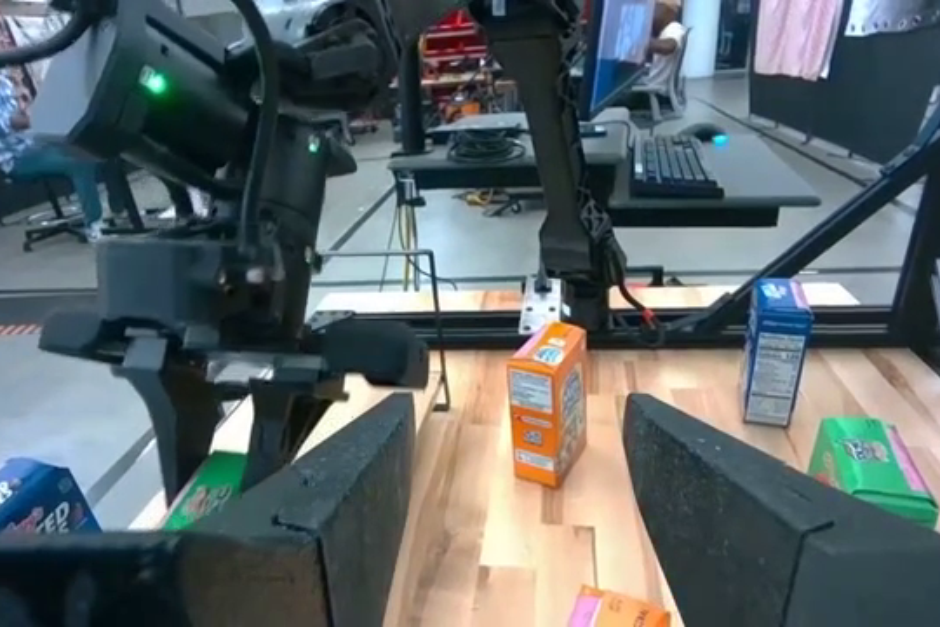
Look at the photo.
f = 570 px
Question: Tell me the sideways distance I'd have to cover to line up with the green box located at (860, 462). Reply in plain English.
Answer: About 210 mm right.

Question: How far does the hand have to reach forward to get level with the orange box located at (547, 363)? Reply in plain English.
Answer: 307 mm.

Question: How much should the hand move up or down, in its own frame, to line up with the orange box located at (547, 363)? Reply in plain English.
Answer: You'd move 128 mm down.

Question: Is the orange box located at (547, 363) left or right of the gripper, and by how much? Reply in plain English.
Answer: Something like 49 mm right.

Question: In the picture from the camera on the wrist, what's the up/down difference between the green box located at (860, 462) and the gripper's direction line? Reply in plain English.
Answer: Nudge it 129 mm down.

